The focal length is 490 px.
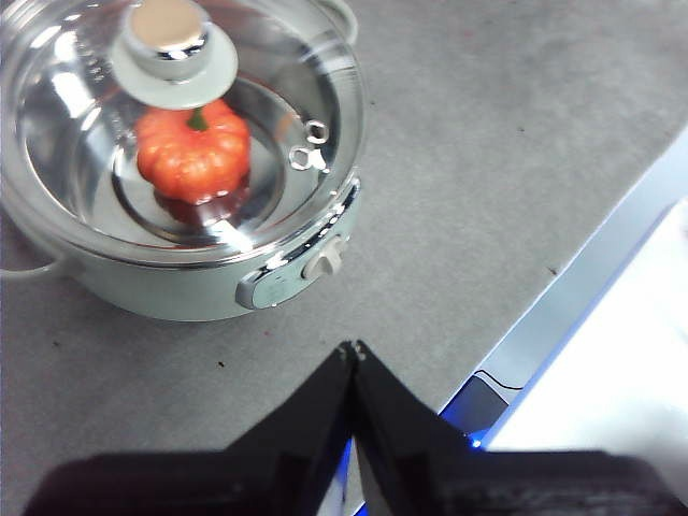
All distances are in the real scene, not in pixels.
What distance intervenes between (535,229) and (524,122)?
0.13m

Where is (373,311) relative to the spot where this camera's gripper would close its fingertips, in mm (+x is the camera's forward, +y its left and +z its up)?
(300, -19, -20)

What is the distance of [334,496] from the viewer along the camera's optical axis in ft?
0.34

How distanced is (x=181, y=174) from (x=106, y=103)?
0.09 m

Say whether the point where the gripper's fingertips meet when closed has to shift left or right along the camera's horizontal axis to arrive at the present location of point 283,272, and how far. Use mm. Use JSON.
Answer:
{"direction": "left", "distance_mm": 46}

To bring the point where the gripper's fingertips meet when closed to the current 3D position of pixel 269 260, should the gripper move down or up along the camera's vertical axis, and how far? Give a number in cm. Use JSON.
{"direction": "up", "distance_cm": 2.6}

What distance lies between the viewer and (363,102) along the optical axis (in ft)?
1.17

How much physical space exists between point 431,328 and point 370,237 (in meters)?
0.10

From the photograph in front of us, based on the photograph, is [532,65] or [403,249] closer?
[403,249]

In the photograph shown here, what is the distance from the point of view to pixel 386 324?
431mm

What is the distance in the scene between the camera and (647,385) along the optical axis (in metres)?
0.44

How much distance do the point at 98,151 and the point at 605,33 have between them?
1.955ft

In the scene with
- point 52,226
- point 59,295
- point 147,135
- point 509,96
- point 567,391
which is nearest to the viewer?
point 52,226

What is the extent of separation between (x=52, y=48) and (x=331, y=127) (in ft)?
0.63

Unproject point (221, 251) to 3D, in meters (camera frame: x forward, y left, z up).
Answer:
(0.288, 0.077, 0.004)

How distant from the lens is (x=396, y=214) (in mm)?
472

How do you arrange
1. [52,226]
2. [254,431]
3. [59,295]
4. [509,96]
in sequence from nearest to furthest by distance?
1. [254,431]
2. [52,226]
3. [59,295]
4. [509,96]

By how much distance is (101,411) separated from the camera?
1.209ft

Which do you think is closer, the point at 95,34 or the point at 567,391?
the point at 95,34

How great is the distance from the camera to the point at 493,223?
1.593 feet

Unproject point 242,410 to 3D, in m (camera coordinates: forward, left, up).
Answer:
(0.385, 0.086, -0.119)

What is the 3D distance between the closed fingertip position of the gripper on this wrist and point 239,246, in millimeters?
177

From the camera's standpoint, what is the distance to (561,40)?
0.59 m

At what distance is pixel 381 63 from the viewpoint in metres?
0.53

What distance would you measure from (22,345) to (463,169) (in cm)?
42.1

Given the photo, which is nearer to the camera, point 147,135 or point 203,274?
point 203,274

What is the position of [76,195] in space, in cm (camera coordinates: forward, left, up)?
(34.3, 19.2, 4.4)
